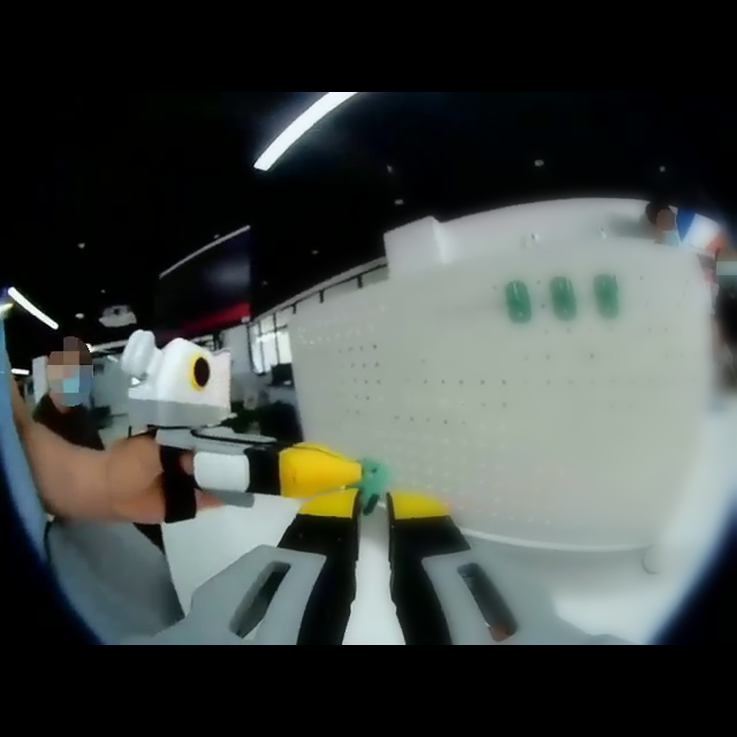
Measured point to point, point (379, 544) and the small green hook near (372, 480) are 24 cm apart.
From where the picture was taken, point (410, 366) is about 32 cm away.
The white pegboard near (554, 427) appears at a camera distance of 20 cm.
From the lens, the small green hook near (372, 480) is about 14 cm away.
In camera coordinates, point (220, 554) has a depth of 25 cm.
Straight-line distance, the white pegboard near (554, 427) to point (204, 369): 33 cm.
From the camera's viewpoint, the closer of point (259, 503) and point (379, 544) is point (379, 544).
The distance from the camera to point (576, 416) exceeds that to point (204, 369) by 3 cm.
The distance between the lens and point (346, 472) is 13 cm.
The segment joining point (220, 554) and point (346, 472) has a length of 34 cm.
